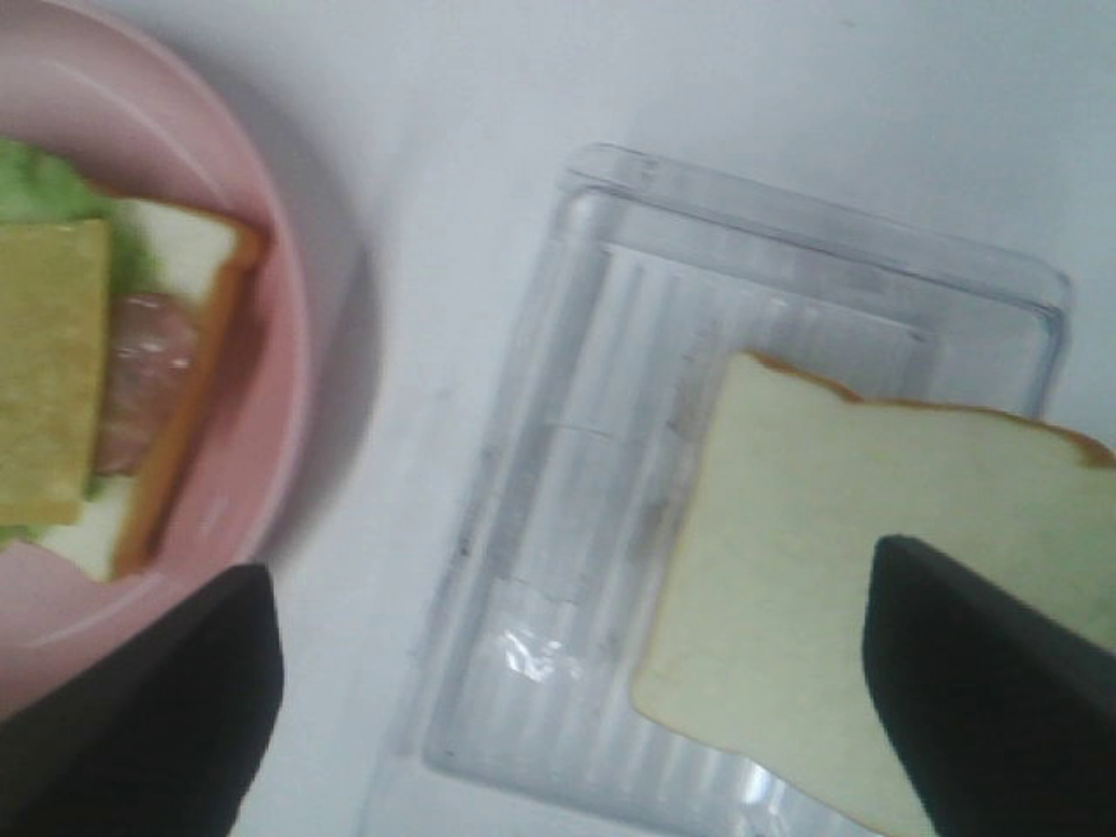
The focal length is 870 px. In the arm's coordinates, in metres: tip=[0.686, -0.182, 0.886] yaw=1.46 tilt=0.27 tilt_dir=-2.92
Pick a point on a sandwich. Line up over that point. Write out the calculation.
Sandwich: at (122, 288)
Going straight down, the gripper lands at: (588, 436)
Offset right in the picture ≈ -0.124 m
Offset up in the picture ≈ 0.044 m
Picture right, in the arm's axes = (cos(yaw), sin(yaw)) = (cos(1.46), sin(1.46)) = (0.111, 0.994)
Picture up, in the arm's axes = (-sin(yaw), cos(yaw)) = (-0.994, 0.111)
Move = offset right × picture right + offset up × picture up = -0.124 × (0.111, 0.994) + 0.044 × (-0.994, 0.111) = (-0.057, -0.118) m
New position = tip + move = (0.686, -0.182) + (-0.057, -0.118) = (0.629, -0.300) m
Distance to move = √((-0.057)² + (-0.118)²) = 0.131 m
Already lined up (within 0.02 m)? 0.131 ≥ 0.02, so no
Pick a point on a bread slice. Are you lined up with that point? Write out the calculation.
Bread slice: at (815, 471)
Going straight down, the gripper lands at: (588, 436)
Offset right in the picture ≈ 0.060 m
Offset up in the picture ≈ -0.001 m
Picture right, in the arm's axes = (cos(yaw), sin(yaw)) = (cos(1.46), sin(1.46)) = (0.111, 0.994)
Picture up, in the arm's axes = (-sin(yaw), cos(yaw)) = (-0.994, 0.111)
Move = offset right × picture right + offset up × picture up = 0.060 × (0.111, 0.994) + (-0.001) × (-0.994, 0.111) = (0.008, 0.060) m
New position = tip + move = (0.686, -0.182) + (0.008, 0.060) = (0.694, -0.122) m
Distance to move = √(0.008² + 0.060²) = 0.061 m
Lined up (within 0.02 m)? 0.061 ≥ 0.02, so no
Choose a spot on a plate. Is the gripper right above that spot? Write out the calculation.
Plate: at (91, 91)
Going straight down, the gripper lands at: (588, 436)
Offset right in the picture ≈ -0.144 m
Offset up in the picture ≈ 0.100 m
Picture right, in the arm's axes = (cos(yaw), sin(yaw)) = (cos(1.46), sin(1.46)) = (0.111, 0.994)
Picture up, in the arm's axes = (-sin(yaw), cos(yaw)) = (-0.994, 0.111)
Move = offset right × picture right + offset up × picture up = -0.144 × (0.111, 0.994) + 0.100 × (-0.994, 0.111) = (-0.115, -0.132) m
New position = tip + move = (0.686, -0.182) + (-0.115, -0.132) = (0.571, -0.314) m
Distance to move = √((-0.115)² + (-0.132)²) = 0.175 m
Lined up (within 0.02 m)? 0.175 ≥ 0.02, so no
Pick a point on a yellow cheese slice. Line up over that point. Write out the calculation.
Yellow cheese slice: at (53, 262)
Going straight down, the gripper lands at: (588, 436)
Offset right in the picture ≈ -0.140 m
Offset up in the picture ≈ 0.050 m
Picture right, in the arm's axes = (cos(yaw), sin(yaw)) = (cos(1.46), sin(1.46)) = (0.111, 0.994)
Picture up, in the arm's axes = (-sin(yaw), cos(yaw)) = (-0.994, 0.111)
Move = offset right × picture right + offset up × picture up = -0.140 × (0.111, 0.994) + 0.050 × (-0.994, 0.111) = (-0.065, -0.134) m
New position = tip + move = (0.686, -0.182) + (-0.065, -0.134) = (0.621, -0.316) m
Distance to move = √((-0.065)² + (-0.134)²) = 0.149 m
Already lined up (within 0.02 m)? 0.149 ≥ 0.02, so no
